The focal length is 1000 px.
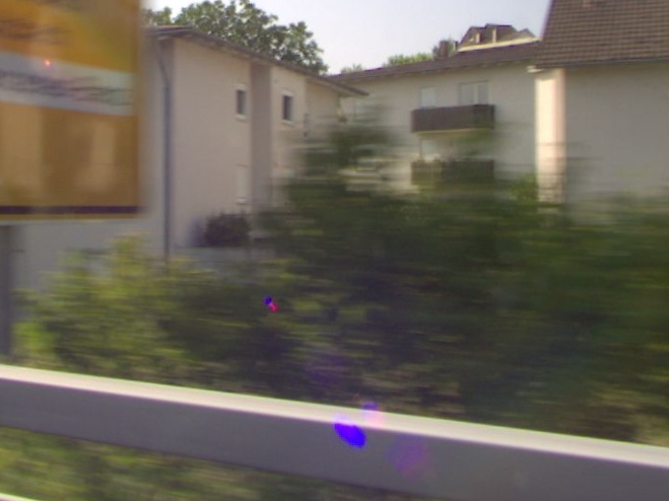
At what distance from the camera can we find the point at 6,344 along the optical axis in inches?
935

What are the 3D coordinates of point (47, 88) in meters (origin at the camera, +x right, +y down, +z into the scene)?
(-1.64, -0.88, 5.48)

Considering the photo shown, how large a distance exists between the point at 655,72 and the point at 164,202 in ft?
43.9

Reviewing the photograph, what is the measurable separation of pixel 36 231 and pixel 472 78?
49.9m

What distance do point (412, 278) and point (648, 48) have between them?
930 inches

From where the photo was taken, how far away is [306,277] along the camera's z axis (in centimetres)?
543

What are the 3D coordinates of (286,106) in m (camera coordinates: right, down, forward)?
(-1.79, -5.05, 36.44)

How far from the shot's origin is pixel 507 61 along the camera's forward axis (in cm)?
5240

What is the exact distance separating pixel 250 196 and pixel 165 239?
6122mm

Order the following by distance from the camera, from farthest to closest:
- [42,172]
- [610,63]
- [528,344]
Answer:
[610,63] → [42,172] → [528,344]

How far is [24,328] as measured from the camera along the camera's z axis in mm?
25295

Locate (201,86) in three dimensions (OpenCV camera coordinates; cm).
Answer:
(-413, -486, 3050)

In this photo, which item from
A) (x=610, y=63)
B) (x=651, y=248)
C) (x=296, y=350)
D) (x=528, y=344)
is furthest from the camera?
(x=610, y=63)

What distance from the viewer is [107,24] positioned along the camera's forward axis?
235 inches

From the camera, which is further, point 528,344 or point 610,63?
point 610,63

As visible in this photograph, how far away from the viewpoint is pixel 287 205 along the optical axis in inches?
207

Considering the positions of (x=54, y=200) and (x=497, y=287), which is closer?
(x=497, y=287)

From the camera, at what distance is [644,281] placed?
4504 mm

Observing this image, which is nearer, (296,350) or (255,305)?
(255,305)

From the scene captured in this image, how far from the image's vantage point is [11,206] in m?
5.22

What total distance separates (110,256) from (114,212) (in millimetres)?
24022

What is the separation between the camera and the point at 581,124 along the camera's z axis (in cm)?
2744

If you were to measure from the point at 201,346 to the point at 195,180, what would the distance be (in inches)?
997
